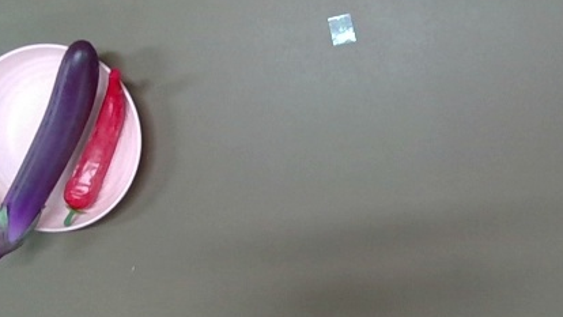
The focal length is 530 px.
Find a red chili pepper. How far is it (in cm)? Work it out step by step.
Position in the image: (84, 184)
Endpoints: (68, 224), (122, 87)
Size in pixels = sqrt((122 - 68)^2 + (224 - 87)^2) = 147 px
Actual size ≈ 15.7 cm
Depth = focal length * actual size / size in pixels = 530 * 15.7 / 147 = 56.6 cm
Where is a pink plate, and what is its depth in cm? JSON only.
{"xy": [6, 99], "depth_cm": 56.6}
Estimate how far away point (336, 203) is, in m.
0.57
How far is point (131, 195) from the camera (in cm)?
57.6
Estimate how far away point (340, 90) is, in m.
0.56
